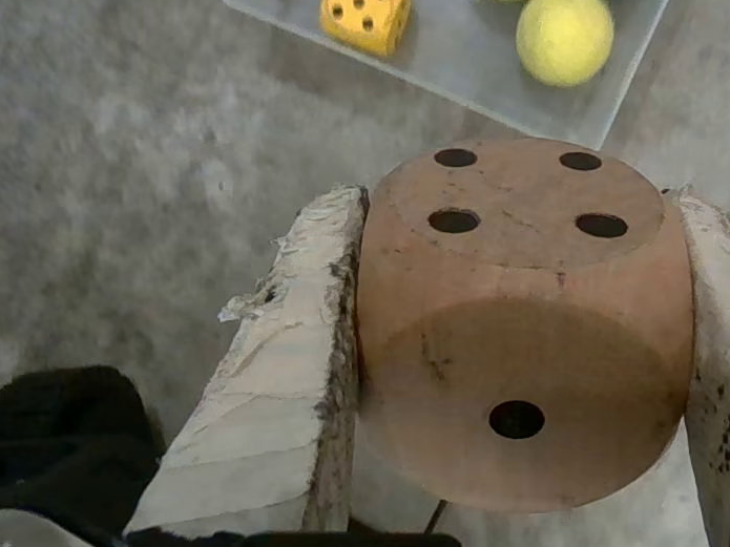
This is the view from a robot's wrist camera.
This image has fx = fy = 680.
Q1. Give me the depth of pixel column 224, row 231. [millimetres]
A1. 542 mm.

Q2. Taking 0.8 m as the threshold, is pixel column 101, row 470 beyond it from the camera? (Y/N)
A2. N.

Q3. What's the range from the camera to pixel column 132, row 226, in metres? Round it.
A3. 0.56 m.

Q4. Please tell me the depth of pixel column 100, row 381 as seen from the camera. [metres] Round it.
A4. 0.53 m.

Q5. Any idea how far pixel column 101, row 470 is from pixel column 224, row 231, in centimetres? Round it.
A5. 22 cm.

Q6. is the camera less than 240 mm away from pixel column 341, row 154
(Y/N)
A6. N.

